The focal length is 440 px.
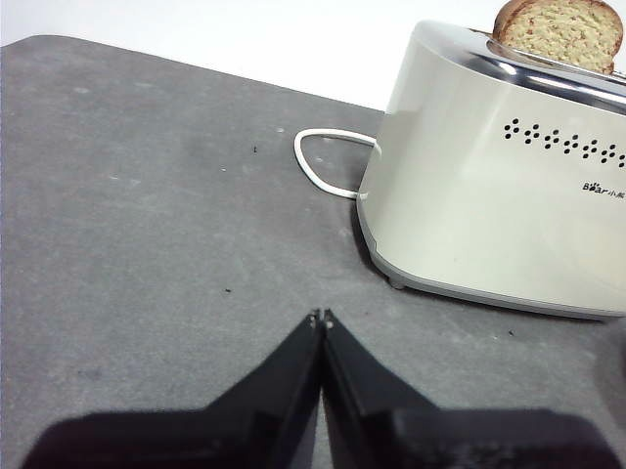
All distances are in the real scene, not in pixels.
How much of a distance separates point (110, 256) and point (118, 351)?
0.275 feet

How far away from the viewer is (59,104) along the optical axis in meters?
0.48

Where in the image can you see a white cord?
(310, 175)

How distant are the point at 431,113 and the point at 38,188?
301mm

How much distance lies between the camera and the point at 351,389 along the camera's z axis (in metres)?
0.09

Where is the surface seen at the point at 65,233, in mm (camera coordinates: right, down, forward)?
(-179, -1, 314)

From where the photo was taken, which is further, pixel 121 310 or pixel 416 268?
pixel 416 268

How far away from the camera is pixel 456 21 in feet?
2.32

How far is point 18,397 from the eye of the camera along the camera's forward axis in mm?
212

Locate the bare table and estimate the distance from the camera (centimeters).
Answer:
(148, 245), 32.4 centimeters

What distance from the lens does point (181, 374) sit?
0.802 feet

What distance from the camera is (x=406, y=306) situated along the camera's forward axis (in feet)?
1.12

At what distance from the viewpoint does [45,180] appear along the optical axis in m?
0.36

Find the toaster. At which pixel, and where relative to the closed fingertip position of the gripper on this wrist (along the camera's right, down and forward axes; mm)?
[489, 205], offset (112, -49, 175)

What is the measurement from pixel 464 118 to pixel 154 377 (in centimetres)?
23.3

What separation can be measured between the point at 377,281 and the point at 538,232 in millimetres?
123

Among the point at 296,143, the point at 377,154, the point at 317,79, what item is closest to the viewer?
the point at 377,154

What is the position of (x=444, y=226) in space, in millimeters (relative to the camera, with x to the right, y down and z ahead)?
(87, -6, 311)

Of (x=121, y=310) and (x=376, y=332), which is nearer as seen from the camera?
(x=121, y=310)

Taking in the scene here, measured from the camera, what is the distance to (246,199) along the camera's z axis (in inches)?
16.23
